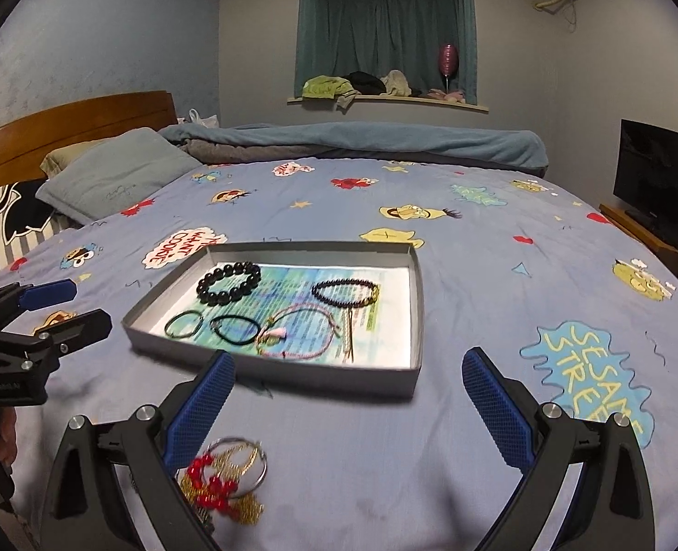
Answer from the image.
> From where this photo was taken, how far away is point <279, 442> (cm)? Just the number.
16.5
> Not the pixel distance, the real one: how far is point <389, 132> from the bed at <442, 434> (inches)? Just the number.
45.4
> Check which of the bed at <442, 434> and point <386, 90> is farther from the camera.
point <386, 90>
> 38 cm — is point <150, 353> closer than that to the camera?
yes
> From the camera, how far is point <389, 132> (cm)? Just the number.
106.5
